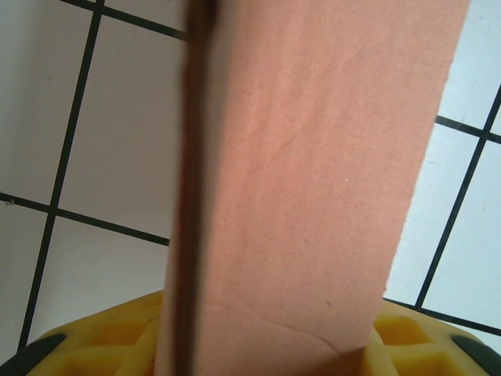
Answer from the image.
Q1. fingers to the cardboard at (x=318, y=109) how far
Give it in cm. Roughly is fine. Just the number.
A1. 7

